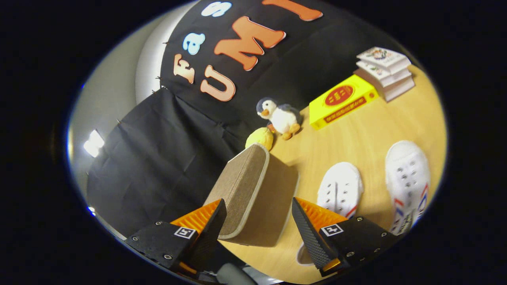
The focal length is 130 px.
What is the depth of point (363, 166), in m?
0.19
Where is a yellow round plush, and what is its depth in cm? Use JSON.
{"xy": [260, 137], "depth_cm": 60.3}
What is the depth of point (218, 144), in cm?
112.2
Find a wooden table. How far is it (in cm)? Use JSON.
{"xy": [368, 130], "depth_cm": 22.3}
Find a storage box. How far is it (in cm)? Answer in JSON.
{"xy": [253, 190], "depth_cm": 24.9}
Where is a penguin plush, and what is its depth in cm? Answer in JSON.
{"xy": [279, 115], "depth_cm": 52.3}
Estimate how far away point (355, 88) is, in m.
0.29
